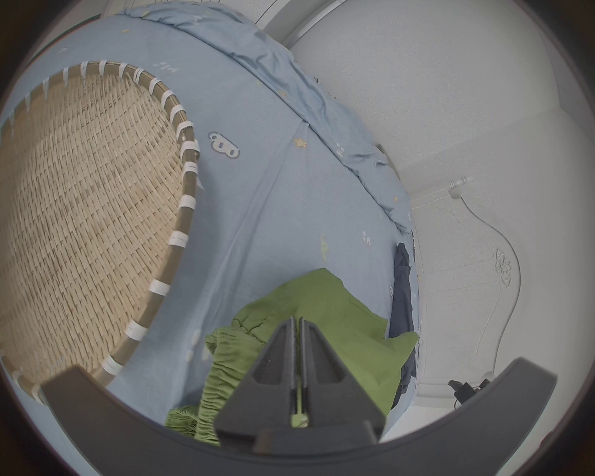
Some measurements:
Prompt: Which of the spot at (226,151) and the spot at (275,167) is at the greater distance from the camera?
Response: spot at (275,167)

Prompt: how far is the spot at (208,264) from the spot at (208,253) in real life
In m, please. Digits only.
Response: 0.011

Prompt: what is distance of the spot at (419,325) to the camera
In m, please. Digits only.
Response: 0.712

